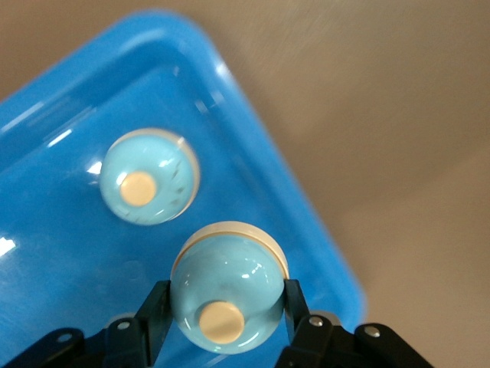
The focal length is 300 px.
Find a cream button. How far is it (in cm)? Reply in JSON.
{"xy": [222, 321], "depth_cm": 12.4}
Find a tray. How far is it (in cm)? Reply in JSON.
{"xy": [79, 267], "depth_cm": 22.3}
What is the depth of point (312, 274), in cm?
22.6
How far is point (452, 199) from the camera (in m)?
0.237
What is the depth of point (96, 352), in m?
0.104
